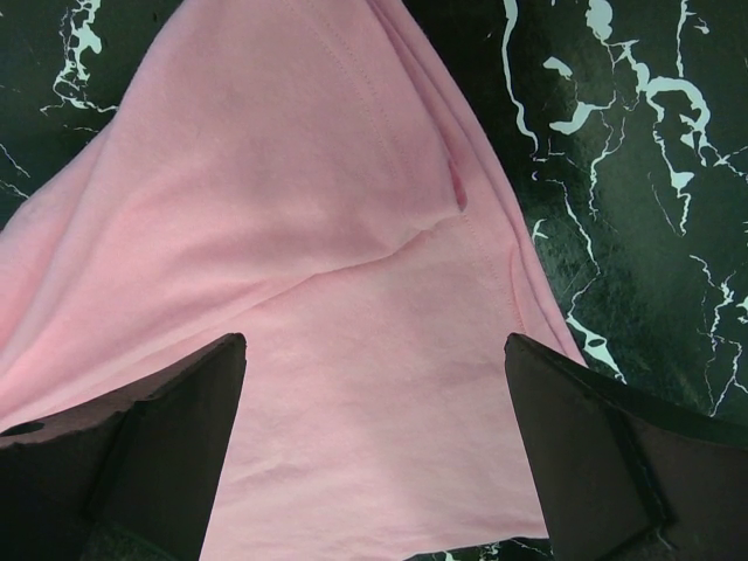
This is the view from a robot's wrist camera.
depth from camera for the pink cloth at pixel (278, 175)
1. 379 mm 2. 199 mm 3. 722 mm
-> 2.
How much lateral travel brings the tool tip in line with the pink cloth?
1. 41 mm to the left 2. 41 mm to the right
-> 1.
